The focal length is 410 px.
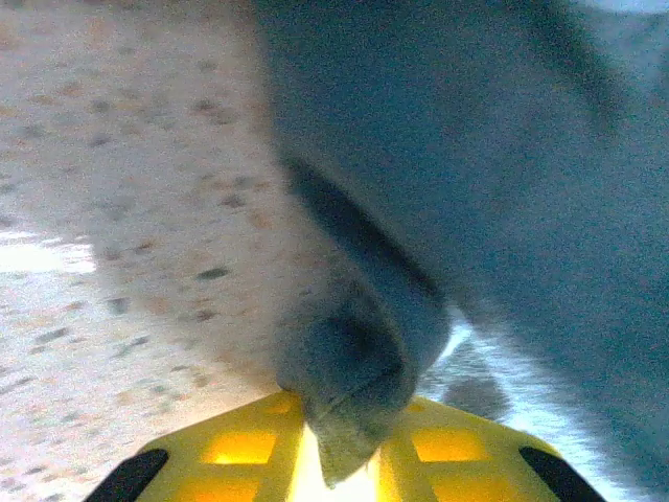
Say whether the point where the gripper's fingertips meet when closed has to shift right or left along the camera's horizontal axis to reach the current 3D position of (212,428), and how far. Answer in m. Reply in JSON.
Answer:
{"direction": "left", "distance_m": 0.023}

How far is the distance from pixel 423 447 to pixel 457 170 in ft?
0.168

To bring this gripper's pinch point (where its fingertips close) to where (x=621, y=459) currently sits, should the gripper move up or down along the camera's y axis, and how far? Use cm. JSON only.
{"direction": "down", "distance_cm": 2.9}

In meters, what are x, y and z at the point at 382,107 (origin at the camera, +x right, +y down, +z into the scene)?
(0.008, -0.025, 0.070)

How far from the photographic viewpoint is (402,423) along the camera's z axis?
2.84 inches

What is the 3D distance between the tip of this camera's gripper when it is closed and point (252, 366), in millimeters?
23

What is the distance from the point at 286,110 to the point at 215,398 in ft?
0.199

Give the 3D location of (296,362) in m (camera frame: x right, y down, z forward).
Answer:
(-0.008, 0.022, 0.085)

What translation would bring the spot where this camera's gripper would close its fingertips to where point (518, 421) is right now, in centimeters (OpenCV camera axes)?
(4.8, 1.0, 1.7)

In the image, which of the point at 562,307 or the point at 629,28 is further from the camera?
the point at 562,307

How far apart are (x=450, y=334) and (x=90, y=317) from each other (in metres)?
0.072

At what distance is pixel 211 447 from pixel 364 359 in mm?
32

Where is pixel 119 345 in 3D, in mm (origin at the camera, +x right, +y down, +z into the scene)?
(-41, 17, 77)

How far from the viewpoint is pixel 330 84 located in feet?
0.217

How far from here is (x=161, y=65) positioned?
0.199 feet

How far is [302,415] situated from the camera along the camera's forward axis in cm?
7.7

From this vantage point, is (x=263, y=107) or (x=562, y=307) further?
(x=562, y=307)

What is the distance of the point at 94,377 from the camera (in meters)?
0.078

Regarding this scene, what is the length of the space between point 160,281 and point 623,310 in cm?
11.2

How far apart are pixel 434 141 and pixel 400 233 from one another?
0.018 meters

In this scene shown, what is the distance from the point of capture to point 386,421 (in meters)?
0.074

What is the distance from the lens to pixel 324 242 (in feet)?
0.251

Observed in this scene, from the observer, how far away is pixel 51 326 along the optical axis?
0.072 metres

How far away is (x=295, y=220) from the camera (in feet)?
0.242

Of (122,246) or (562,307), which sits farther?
(562,307)
